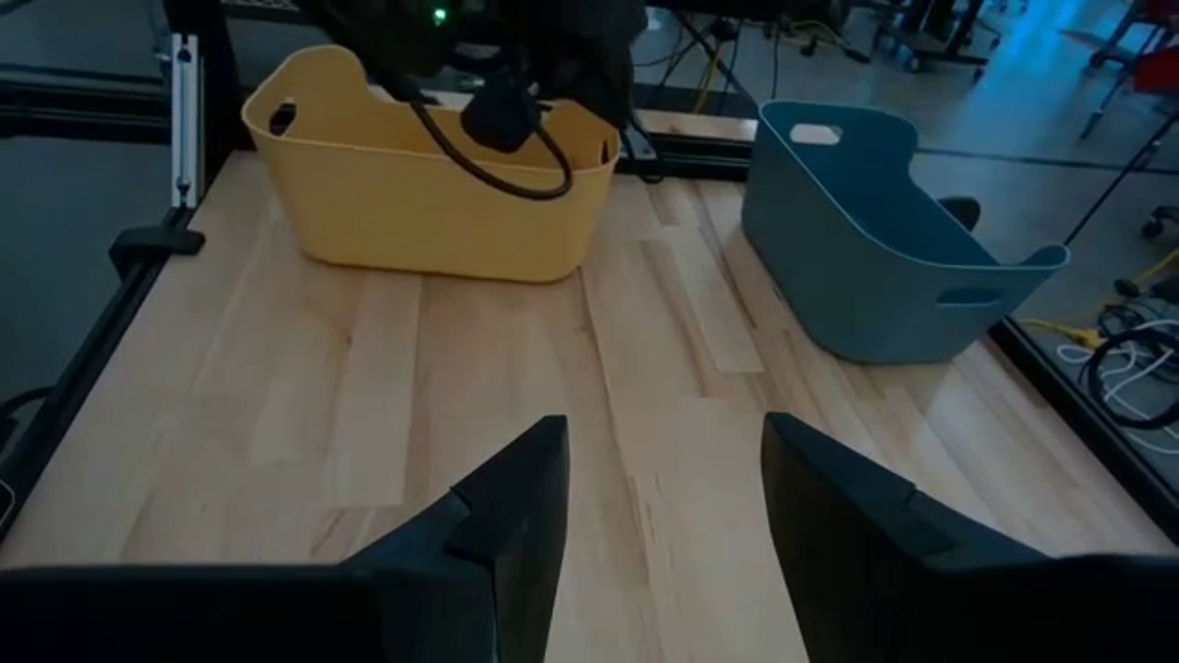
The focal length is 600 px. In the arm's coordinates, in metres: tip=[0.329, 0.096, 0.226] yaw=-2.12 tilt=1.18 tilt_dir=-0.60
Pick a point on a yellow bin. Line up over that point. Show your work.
Yellow bin: pixel (387, 209)
Spot straight below the gripper: below the picture
Gap right in the picture ≈ -0.150 m
Gap up in the picture ≈ 0.330 m
Picture right, in the arm's axes = (cos(yaw), sin(yaw)) = (cos(-2.12), sin(-2.12)) = (-0.522, -0.853)
Picture up, in the arm's axes = (-sin(yaw), cos(yaw)) = (0.853, -0.522)
Move = gap right × picture right + gap up × picture up = -0.150 × (-0.522, -0.853) + 0.330 × (0.853, -0.522) = (0.360, -0.044) m
New position = tip + move = (0.329, 0.096) + (0.360, -0.044) = (0.689, 0.052) m
Distance to move = √(0.360² + (-0.044)²) = 0.363 m
Lined up already (within 0.02 m)? 0.363 ≥ 0.02, so no
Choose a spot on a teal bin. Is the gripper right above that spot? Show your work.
Teal bin: pixel (894, 286)
Spot straight below the gripper: below the picture
Gap right in the picture ≈ 0.228 m
Gap up in the picture ≈ 0.277 m
Picture right, in the arm's axes = (cos(yaw), sin(yaw)) = (cos(-2.12), sin(-2.12)) = (-0.522, -0.853)
Picture up, in the arm's axes = (-sin(yaw), cos(yaw)) = (0.853, -0.522)
Move = gap right × picture right + gap up × picture up = 0.228 × (-0.522, -0.853) + 0.277 × (0.853, -0.522) = (0.117, -0.339) m
New position = tip + move = (0.329, 0.096) + (0.117, -0.339) = (0.446, -0.243) m
Distance to move = √(0.117² + (-0.339)²) = 0.359 m
Lined up (within 0.02 m)? 0.359 ≥ 0.02, so no
